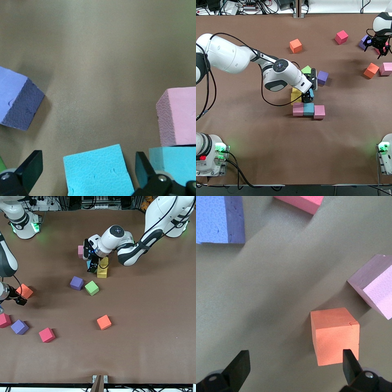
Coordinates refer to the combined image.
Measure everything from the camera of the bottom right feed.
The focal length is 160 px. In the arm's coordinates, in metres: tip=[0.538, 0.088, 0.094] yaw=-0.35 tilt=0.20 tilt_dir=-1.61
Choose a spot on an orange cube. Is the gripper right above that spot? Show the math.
Orange cube: pixel (335, 335)
Where the gripper would land: (295, 313)
Error right in the image: about 0.052 m
Error up in the image: about -0.008 m
Image right, in the arm's axes = (cos(yaw), sin(yaw)) = (cos(-0.35), sin(-0.35)) = (0.939, -0.343)
Image up, in the arm's axes = (-sin(yaw), cos(yaw)) = (0.343, 0.939)
Move = error right * image right + error up * image up = 0.052 * (0.939, -0.343) + (-0.008) * (0.343, 0.939) = (0.046, -0.025) m
New position = tip + move = (0.538, 0.088) + (0.046, -0.025) = (0.584, 0.063) m
Length of the move = sqrt(0.046^2 + (-0.025)^2) = 0.052 m
Lined up (within 0.02 m)? 0.052 >= 0.02, so no
